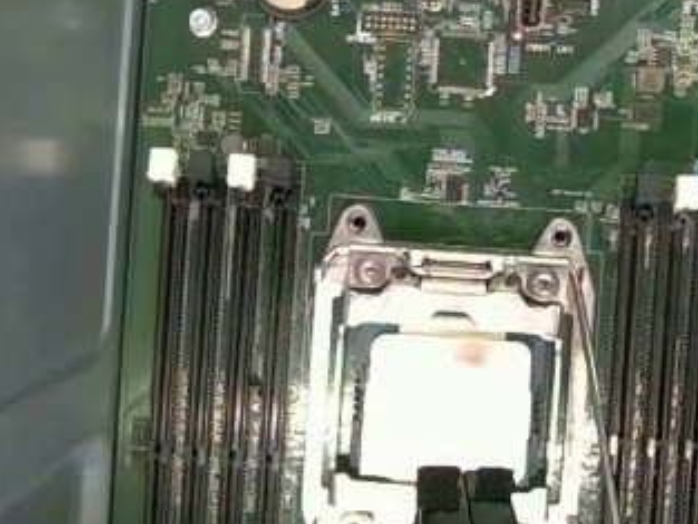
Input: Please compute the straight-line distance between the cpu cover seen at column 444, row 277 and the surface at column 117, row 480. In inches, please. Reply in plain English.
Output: In the real scene, the cpu cover seen at column 444, row 277 and the surface at column 117, row 480 are separated by 4.2 in, point to point.
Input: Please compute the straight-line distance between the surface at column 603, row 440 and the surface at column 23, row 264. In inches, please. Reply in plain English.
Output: In the real scene, the surface at column 603, row 440 and the surface at column 23, row 264 are separated by 6.0 in, point to point.
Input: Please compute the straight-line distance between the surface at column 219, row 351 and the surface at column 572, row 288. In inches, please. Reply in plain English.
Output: In the real scene, the surface at column 219, row 351 and the surface at column 572, row 288 are separated by 3.8 in, point to point.
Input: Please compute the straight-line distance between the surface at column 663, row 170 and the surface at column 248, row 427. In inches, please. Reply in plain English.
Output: In the real scene, the surface at column 663, row 170 and the surface at column 248, row 427 are separated by 5.2 in, point to point.
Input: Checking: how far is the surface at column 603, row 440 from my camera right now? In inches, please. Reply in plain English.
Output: The surface at column 603, row 440 sits 9.5 in from the camera.
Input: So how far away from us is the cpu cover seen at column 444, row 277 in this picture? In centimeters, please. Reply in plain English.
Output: Along the camera's viewing axis, the cpu cover seen at column 444, row 277 is 23.7 cm out.
